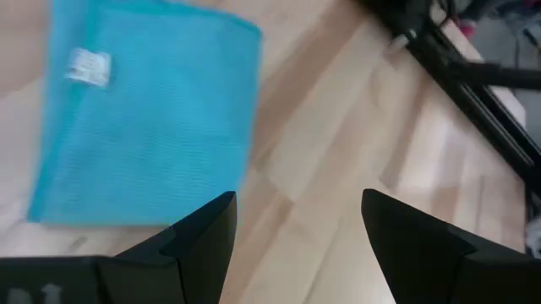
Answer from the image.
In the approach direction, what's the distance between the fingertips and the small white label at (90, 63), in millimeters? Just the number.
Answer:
74
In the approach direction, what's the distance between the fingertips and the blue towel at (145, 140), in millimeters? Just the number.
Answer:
65
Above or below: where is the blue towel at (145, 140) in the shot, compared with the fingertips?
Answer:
Above.
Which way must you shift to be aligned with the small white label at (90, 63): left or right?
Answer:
left
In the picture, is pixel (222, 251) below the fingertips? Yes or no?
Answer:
Yes.
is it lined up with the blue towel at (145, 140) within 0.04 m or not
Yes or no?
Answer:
No.
